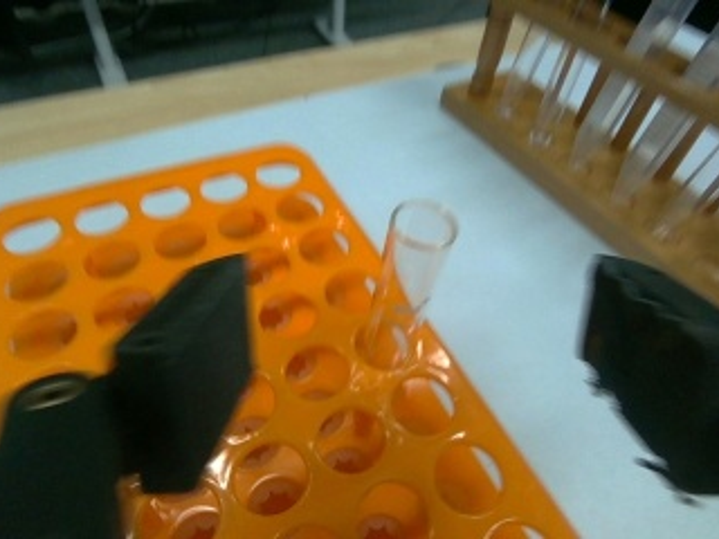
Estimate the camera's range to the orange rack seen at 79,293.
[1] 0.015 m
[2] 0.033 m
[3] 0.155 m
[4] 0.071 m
3
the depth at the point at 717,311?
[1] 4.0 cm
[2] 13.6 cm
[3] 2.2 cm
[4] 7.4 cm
4
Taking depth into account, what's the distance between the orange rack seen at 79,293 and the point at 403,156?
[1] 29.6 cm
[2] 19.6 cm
2
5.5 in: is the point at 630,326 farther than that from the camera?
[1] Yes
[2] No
2
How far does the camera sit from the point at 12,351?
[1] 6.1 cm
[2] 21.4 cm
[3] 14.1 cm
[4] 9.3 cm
3
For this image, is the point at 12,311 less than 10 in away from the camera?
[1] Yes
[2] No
1
